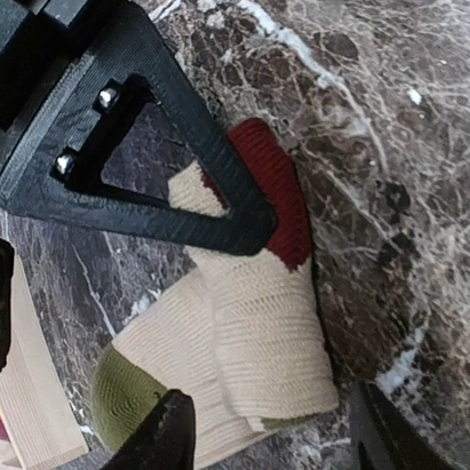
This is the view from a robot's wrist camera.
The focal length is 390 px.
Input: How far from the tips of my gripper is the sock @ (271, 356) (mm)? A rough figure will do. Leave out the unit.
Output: 21
